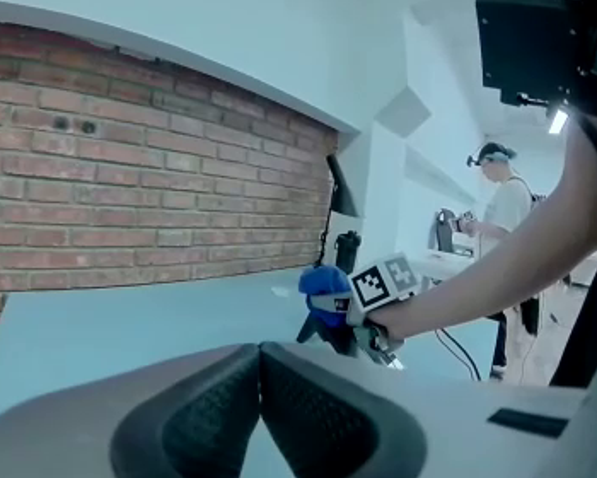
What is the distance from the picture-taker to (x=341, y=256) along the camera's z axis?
0.999 meters

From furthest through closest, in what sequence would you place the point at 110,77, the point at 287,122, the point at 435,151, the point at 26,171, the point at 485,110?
the point at 485,110
the point at 435,151
the point at 287,122
the point at 110,77
the point at 26,171

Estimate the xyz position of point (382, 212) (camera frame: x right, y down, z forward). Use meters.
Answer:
(0.431, -0.130, 1.298)

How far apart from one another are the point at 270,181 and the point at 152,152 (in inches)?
18.13

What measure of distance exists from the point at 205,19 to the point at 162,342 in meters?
0.808

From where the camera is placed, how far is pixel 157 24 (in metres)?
0.432

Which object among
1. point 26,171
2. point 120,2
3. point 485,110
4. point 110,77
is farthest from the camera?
point 485,110

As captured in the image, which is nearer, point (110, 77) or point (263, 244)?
point (110, 77)

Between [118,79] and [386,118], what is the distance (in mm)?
1121

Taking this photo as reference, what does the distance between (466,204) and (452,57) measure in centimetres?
211.0

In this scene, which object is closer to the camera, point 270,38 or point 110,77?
point 110,77

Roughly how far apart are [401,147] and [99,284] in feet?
4.912

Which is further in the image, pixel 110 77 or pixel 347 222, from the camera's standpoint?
pixel 347 222

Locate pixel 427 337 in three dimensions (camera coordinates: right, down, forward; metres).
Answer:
(0.374, 0.284, 0.708)

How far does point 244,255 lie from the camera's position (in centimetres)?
95.5

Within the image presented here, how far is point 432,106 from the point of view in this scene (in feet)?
4.013

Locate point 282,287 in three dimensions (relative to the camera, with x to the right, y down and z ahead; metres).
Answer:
(-0.055, 0.173, 0.907)

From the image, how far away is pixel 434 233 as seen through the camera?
2831mm

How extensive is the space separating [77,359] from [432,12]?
6.194 ft

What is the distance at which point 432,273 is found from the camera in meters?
1.552

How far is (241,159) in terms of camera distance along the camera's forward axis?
2.804 feet

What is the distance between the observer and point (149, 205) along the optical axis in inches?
25.72

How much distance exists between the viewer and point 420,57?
1063 mm
